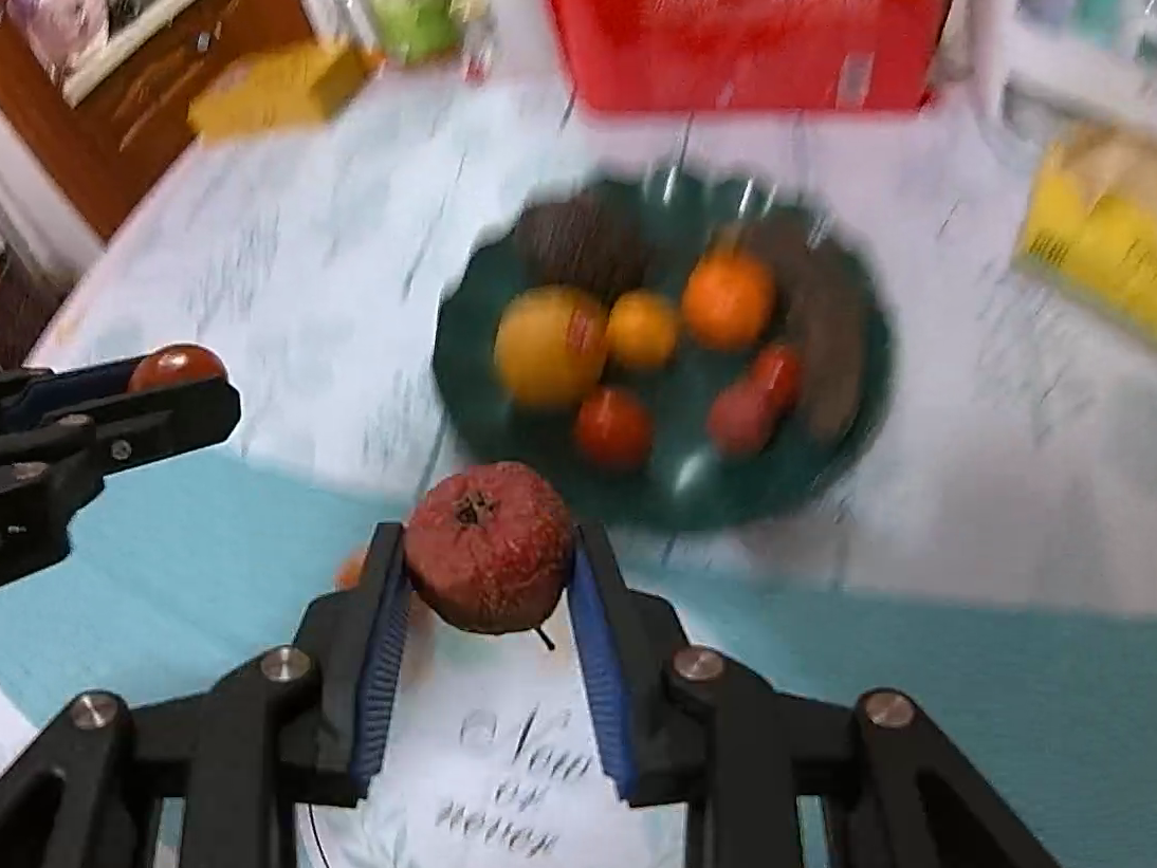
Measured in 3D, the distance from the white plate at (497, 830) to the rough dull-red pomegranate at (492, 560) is 19.6 centimeters.
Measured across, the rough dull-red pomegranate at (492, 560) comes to 3.0 centimeters.
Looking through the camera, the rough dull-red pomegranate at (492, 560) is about 10.3 centimeters away.
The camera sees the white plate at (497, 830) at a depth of 21.8 centimeters.
